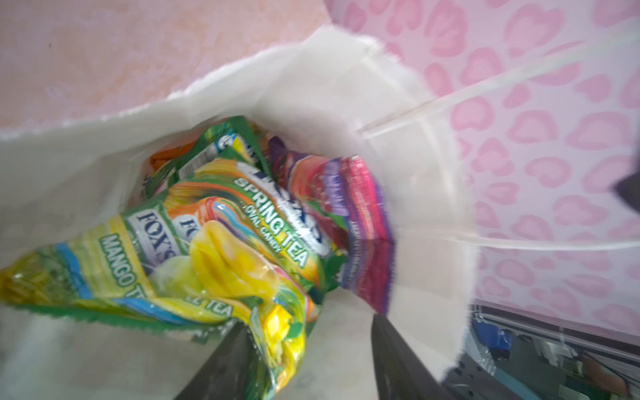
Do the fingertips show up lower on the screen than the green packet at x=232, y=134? Yes
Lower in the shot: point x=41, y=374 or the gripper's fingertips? Point x=41, y=374
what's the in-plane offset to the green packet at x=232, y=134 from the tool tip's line Left 6.1 cm, up 5.2 cm
